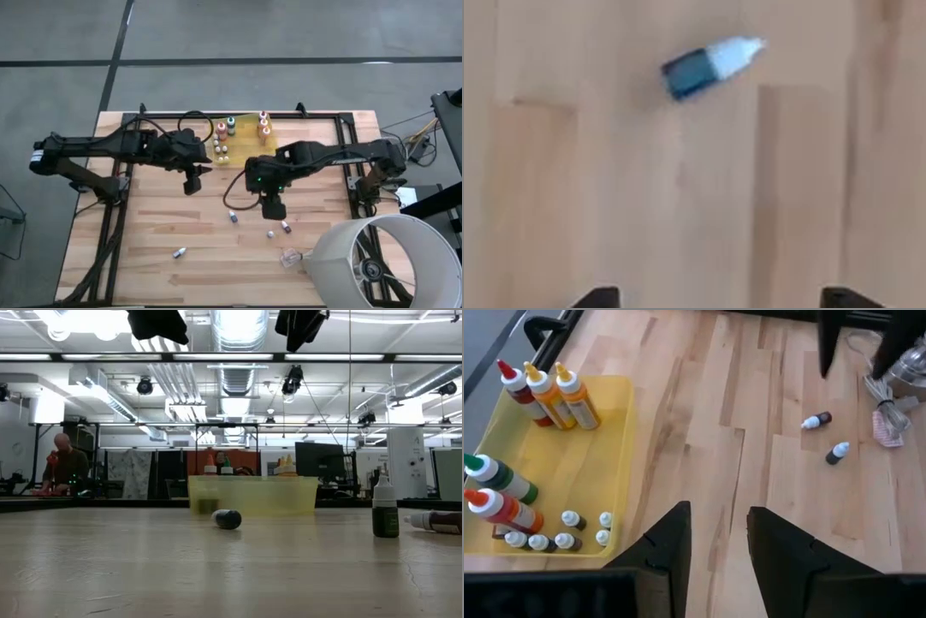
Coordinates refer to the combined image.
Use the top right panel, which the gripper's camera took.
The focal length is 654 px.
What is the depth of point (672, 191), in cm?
32.0
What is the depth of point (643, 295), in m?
0.323
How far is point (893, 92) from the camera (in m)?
0.310
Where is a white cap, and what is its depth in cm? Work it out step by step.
Position in the image: (734, 55)
Opposite edges: (712, 65), (762, 40)
Size in the image = sqrt((762 - 712)^2 + (65 - 40)^2) = 56 px
True size: about 2.7 cm
Depth = focal length * true size / size in the image = 654 * 2.7 / 56 = 31.5 cm
